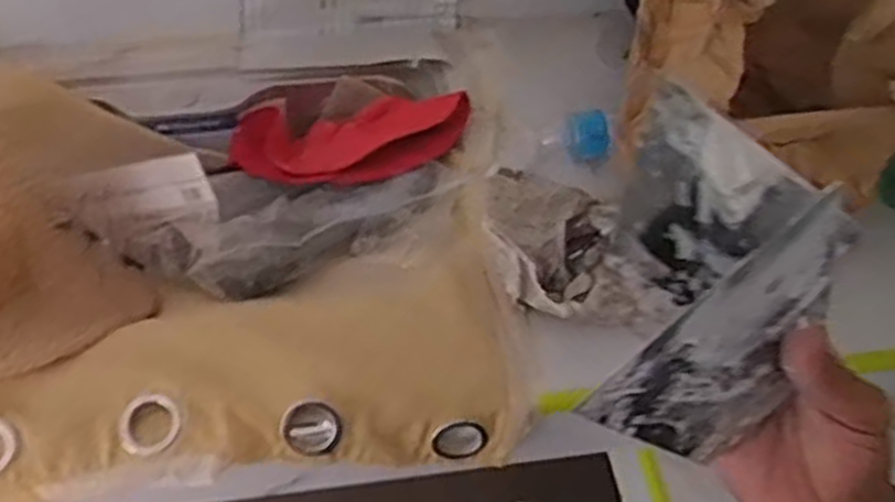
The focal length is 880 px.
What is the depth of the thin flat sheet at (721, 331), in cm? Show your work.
Opposite edges: (583, 416), (838, 187)
Actual size ~ 15.6 cm
Size in the image = sqrt((838 - 583)**2 + (416 - 187)**2) = 343 px
Depth = focal length * actual size / size in the image = 880 * 15.6 / 343 = 40.0 cm
